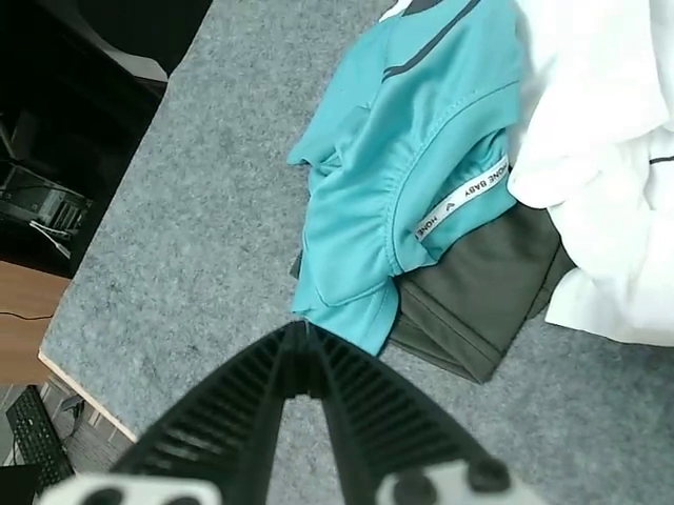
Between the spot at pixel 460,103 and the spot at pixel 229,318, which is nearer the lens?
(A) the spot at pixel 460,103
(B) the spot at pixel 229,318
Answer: (A)
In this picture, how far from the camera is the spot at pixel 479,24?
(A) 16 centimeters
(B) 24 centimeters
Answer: (B)
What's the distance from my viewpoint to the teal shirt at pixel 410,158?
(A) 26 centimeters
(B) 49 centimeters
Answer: (A)
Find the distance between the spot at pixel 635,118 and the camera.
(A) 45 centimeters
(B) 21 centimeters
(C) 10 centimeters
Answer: (B)
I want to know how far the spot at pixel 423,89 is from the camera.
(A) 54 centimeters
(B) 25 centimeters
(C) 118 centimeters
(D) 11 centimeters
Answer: (B)
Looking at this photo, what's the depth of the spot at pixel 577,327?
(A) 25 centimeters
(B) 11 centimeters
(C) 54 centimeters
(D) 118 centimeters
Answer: (A)
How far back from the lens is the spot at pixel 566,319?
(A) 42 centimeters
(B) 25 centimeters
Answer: (B)
